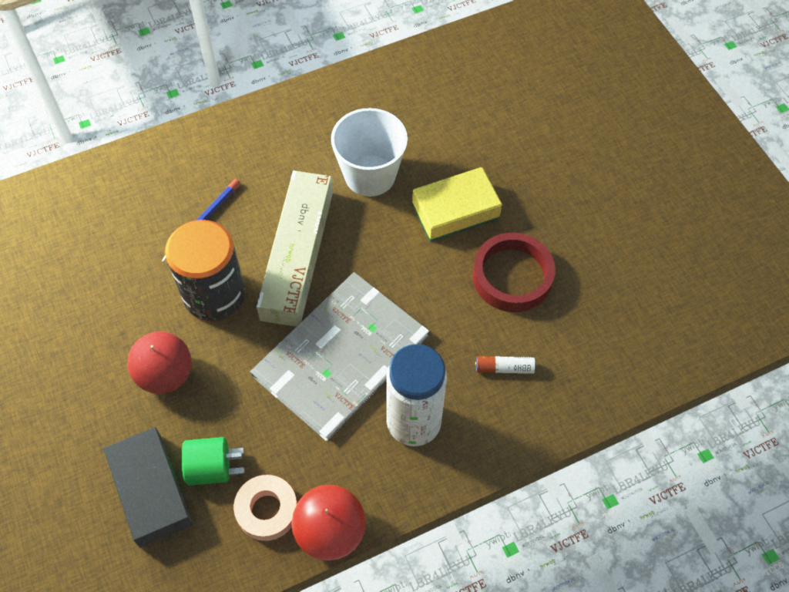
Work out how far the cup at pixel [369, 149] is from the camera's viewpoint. about 1250 millimetres
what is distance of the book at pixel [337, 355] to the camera about 1114 millimetres
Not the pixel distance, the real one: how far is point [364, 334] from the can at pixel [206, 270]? about 196 millimetres
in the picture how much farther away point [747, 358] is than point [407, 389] about 178 millimetres
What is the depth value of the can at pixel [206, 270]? about 1054 millimetres
